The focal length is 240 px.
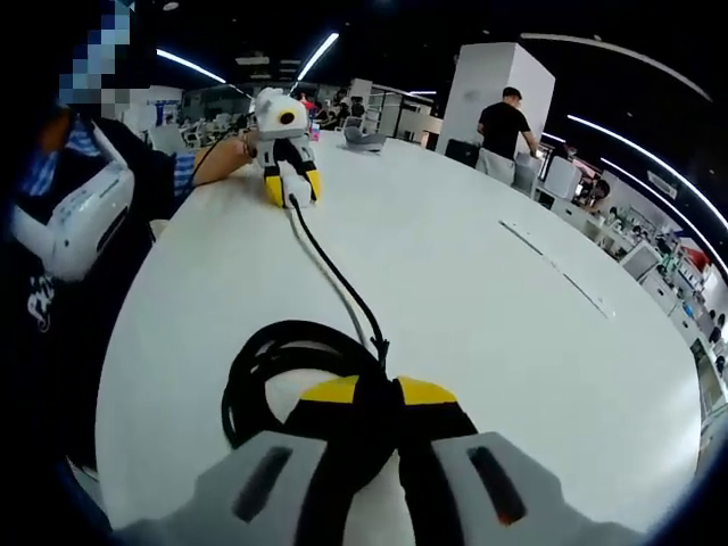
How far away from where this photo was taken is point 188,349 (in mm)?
119

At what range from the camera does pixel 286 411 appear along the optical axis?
0.110 metres

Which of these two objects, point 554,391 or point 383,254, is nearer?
point 554,391

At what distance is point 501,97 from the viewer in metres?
2.004

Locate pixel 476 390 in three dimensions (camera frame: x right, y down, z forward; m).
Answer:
(0.068, 0.079, 0.139)

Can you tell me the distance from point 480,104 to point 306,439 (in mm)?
3454

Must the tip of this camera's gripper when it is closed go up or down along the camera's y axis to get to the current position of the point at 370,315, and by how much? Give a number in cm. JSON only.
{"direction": "up", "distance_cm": 2.6}

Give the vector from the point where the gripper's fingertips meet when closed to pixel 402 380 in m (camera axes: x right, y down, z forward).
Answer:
(0.001, -0.005, -0.021)

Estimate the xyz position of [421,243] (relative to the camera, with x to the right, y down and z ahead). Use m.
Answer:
(0.056, -0.037, 0.291)

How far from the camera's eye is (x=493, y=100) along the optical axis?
6.970 ft

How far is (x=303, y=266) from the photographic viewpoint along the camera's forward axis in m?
0.214

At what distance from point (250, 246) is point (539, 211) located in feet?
2.989

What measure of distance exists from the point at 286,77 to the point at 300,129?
6912 mm

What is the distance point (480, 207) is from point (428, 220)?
221 mm

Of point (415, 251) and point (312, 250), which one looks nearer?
point (312, 250)

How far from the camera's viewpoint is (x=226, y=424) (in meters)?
0.089

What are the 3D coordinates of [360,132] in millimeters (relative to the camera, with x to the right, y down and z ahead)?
(-61, -551, 821)

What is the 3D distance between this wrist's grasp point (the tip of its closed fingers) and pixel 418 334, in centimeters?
5.1

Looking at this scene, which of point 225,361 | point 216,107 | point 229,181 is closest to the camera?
point 225,361

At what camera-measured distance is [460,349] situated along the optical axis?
167mm

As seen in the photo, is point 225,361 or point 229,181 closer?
point 225,361

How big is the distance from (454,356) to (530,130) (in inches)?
95.60

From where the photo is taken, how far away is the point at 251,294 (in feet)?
0.569

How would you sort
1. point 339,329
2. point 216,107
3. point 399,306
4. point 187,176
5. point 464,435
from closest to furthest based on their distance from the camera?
point 464,435, point 339,329, point 399,306, point 187,176, point 216,107

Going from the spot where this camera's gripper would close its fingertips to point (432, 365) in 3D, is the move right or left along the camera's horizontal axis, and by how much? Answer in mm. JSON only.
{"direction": "right", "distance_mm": 28}

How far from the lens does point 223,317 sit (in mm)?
148

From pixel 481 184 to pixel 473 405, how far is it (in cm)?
83.5
